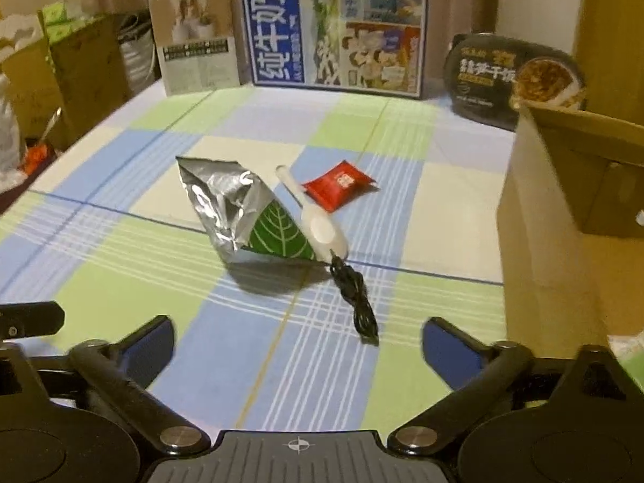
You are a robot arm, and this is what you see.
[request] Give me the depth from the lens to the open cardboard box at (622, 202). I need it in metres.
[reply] 0.298
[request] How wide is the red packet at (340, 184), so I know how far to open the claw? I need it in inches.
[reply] 1.5
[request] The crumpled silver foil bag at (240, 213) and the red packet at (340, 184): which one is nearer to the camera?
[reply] crumpled silver foil bag
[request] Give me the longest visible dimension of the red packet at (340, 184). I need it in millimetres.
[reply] 58
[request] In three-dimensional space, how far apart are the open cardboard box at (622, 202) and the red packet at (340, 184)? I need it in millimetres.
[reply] 292
